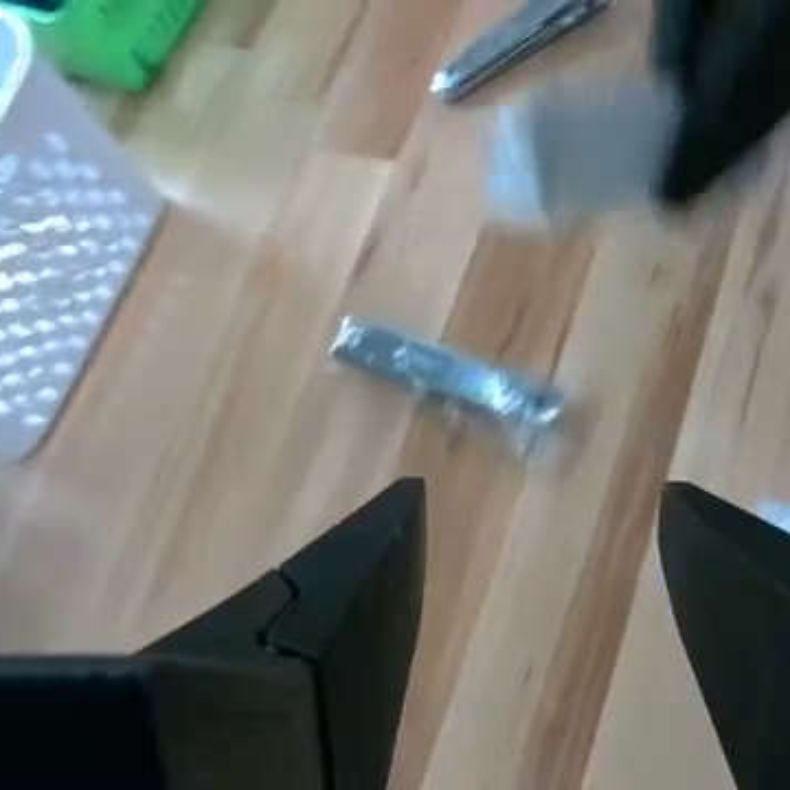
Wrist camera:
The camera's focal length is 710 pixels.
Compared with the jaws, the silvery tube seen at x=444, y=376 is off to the left.
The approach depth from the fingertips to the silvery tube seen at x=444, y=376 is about 128 mm.
